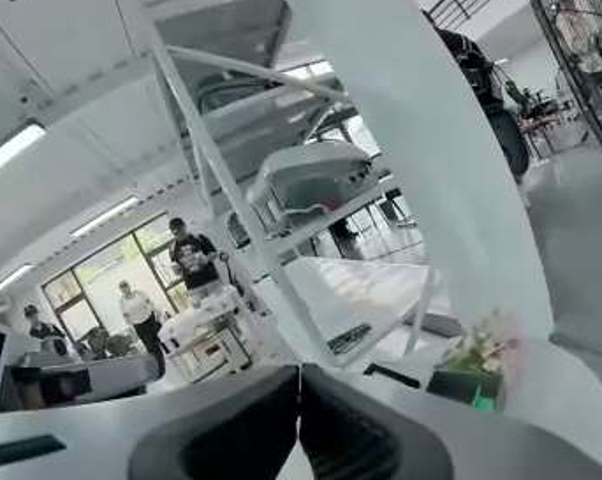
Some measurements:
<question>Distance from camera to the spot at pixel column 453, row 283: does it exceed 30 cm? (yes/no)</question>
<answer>Yes.</answer>
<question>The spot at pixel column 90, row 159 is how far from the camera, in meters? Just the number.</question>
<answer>2.722</answer>
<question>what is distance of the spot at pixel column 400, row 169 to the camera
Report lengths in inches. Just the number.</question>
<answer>29.0</answer>
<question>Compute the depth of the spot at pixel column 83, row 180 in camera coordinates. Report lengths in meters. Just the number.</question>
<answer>3.017</answer>
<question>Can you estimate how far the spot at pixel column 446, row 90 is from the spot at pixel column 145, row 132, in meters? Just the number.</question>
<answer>3.502</answer>
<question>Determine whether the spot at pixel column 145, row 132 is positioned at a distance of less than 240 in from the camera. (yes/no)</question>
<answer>Yes.</answer>
